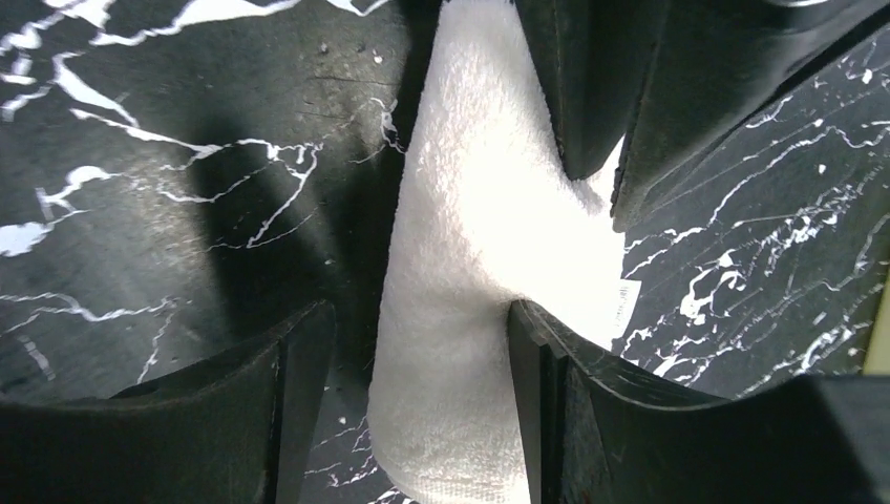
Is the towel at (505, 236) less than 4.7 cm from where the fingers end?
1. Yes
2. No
1.

